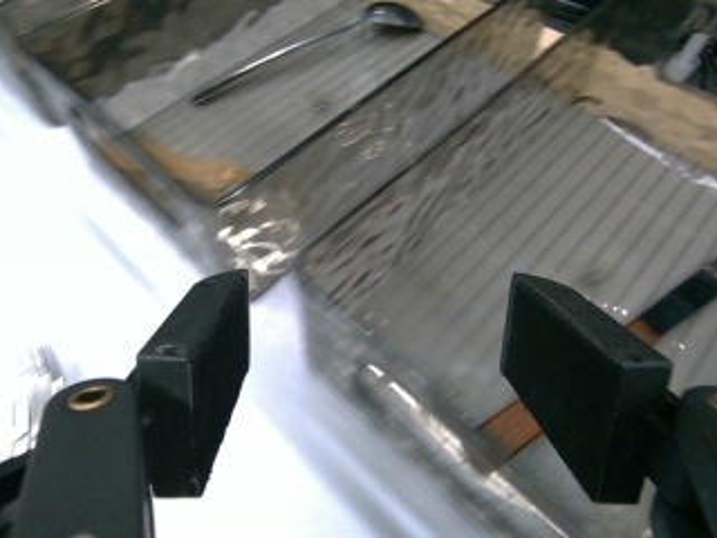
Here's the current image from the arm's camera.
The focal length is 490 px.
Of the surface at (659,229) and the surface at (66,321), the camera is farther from the surface at (659,229).
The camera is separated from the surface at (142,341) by 22.2 cm.
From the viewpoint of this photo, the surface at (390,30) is 35.6 cm away.
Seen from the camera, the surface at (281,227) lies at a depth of 21.4 cm.
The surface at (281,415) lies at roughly 20.6 cm from the camera.
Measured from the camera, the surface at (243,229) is 19.2 cm away.
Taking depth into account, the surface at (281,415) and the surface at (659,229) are 21.7 cm apart.
